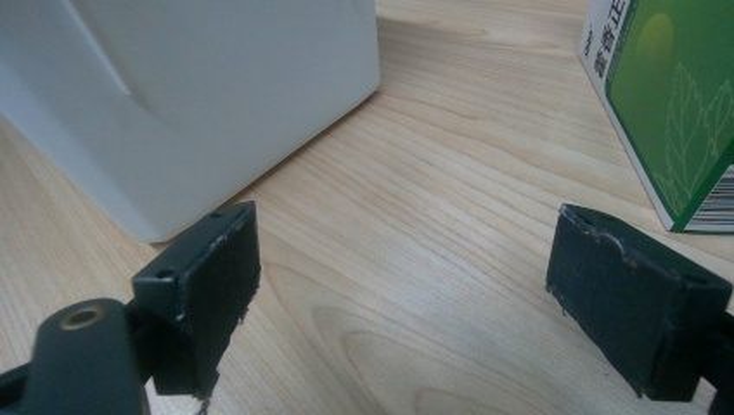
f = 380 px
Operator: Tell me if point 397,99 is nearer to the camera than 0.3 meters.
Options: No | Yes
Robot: Yes
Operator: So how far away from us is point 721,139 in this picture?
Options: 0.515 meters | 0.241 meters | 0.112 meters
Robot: 0.112 meters
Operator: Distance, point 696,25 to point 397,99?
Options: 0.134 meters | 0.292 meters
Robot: 0.134 meters
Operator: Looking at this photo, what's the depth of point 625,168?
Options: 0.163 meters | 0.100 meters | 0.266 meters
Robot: 0.163 meters
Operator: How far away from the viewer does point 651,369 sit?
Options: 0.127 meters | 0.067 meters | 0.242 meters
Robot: 0.067 meters
